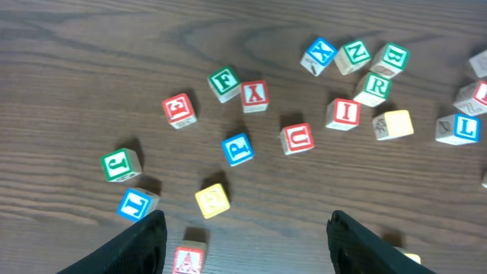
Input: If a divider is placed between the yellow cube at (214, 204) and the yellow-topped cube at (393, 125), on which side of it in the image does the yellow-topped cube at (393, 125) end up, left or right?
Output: Right
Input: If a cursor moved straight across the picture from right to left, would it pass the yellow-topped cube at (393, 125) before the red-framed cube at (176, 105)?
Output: Yes
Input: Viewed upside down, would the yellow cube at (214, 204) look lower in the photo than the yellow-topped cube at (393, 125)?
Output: No
